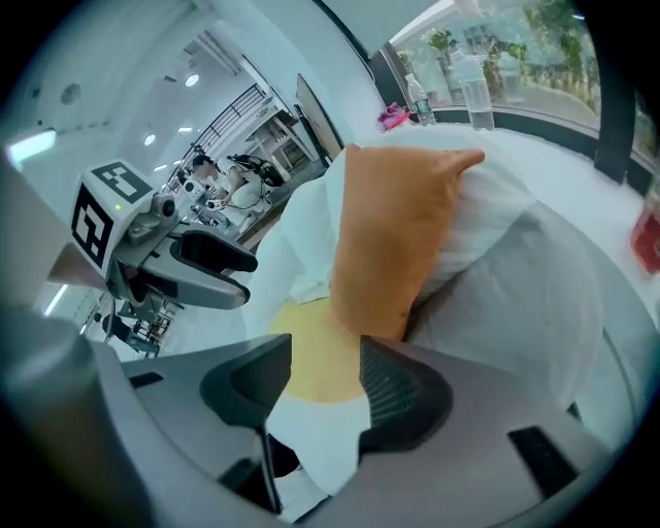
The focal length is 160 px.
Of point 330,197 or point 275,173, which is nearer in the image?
point 330,197

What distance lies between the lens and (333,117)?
778mm

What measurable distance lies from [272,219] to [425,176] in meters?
1.916

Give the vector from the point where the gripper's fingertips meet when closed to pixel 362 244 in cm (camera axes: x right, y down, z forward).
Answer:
(5.3, -7.6, 10.2)

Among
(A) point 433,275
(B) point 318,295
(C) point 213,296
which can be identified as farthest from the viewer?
(B) point 318,295

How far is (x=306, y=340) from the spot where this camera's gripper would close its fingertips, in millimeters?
355

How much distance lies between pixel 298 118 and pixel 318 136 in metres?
0.381

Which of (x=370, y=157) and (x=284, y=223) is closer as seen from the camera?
(x=370, y=157)

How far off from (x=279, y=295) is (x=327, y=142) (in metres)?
1.501

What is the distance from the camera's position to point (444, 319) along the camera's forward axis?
188mm

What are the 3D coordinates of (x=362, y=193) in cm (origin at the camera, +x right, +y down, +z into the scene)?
(4.5, -9.2, 19.6)

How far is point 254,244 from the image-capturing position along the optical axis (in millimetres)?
1684

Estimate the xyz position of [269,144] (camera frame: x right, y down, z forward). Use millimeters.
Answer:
(-765, -1518, 1671)

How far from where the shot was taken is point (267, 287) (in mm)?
568

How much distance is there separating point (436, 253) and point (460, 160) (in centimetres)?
11.0

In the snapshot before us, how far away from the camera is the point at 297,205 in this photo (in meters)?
0.519

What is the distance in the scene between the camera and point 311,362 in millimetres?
359

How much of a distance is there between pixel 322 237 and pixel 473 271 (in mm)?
407

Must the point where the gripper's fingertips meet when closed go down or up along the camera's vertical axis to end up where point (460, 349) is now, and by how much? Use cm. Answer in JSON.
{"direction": "down", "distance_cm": 6.1}

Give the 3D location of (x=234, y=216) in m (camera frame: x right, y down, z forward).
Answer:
(-1.187, -0.577, 1.751)

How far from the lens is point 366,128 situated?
0.696 m

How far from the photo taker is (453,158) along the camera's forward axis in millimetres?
120

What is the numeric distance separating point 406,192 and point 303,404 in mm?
454

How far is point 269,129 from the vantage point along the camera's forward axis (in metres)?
1.549

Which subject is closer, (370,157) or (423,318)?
(370,157)

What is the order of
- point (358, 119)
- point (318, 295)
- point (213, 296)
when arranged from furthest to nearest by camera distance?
1. point (358, 119)
2. point (318, 295)
3. point (213, 296)

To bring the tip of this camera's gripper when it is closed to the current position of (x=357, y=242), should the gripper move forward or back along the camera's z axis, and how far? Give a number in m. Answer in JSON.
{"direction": "forward", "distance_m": 0.108}
